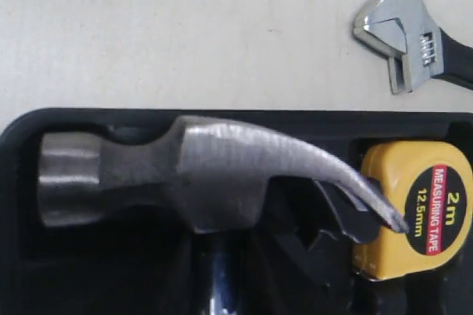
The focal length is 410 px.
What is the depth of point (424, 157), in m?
0.17
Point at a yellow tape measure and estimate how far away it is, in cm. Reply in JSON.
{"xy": [424, 176], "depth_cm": 16.7}
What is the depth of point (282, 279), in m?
0.08
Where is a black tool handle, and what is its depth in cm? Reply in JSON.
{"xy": [457, 55], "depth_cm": 22.9}
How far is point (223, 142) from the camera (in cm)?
9.3
